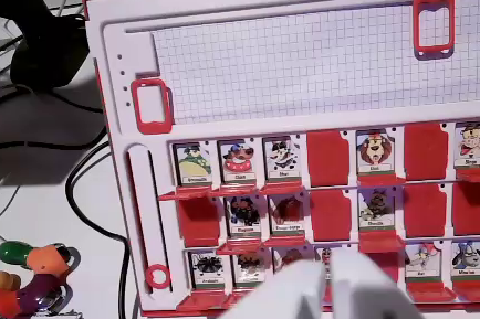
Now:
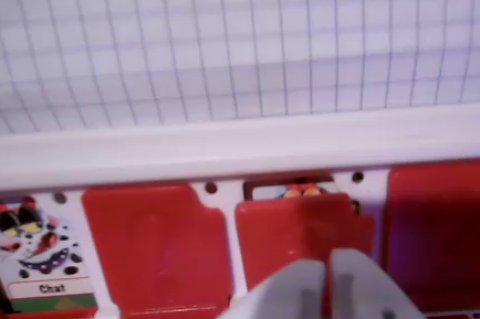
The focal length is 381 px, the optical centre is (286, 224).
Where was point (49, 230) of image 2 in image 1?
[288, 151]
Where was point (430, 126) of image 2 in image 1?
[417, 112]
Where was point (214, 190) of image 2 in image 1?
[346, 133]
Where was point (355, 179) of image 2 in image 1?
[393, 130]
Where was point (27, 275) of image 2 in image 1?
[276, 168]
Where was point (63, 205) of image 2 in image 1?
[298, 139]
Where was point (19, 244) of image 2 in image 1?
[277, 156]
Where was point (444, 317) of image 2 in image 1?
[428, 184]
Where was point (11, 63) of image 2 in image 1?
[293, 96]
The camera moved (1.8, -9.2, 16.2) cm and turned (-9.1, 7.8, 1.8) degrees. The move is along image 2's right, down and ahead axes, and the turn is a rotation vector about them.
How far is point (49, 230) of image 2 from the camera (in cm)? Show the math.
In image 1: (288, 151)
Lens distortion: small
Corrected for the turn = (288, 151) rotated by (9.1, -7.8, -1.8) degrees = (231, 85)
Disparity in x = 231 - 49 = 182 px
Pixels from centre = 231 - 286 = -55 px
Depth = (focal length · move right - pixels from centre · move ahead) / disparity = (381 · 1.8 - (-55) · 16.2) / 182 = (685.8 - (-891)) / 182 = 1576.8 / 182 = 8.7 cm
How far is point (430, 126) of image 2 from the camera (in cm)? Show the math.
In image 1: (417, 112)
Lens distortion: small
Corrected for the turn = (417, 112) rotated by (9.1, -7.8, -1.8) degrees = (363, 45)
Disparity in y = 45 - 126 = -81 px
Pixels from centre = 45 - 224 = -179 px
Depth = (focal length · move down - pixels from centre · move ahead) / disparity = (381 · (-9.2) - (-179) · 16.2) / (-81) = (-3505.2 - (-2899.8)) / (-81) = -605.4 / (-81) = 7.5 cm
